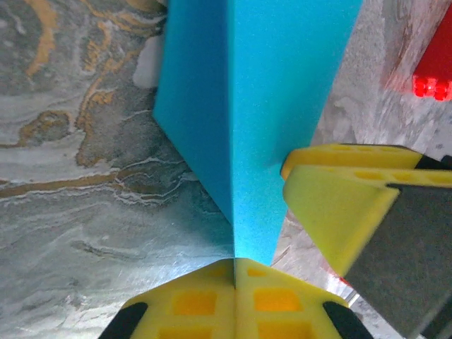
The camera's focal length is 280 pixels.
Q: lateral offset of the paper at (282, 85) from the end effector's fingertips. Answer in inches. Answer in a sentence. I need to move sideways to line up with the paper at (282, 85), and the move is 0.7 in right.
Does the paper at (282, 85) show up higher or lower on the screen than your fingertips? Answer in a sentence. In the shot, the paper at (282, 85) appears higher than the fingertips.
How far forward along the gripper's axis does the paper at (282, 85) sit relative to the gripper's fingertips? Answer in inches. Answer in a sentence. Looking down the gripper's axis, the fingertips are behind the paper at (282, 85) by 1.6 in.
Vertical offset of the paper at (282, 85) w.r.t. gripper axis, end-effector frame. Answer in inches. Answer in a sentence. To bring the jaws onto the paper at (282, 85) vertically in the wrist view, the gripper should travel 2.2 in up.
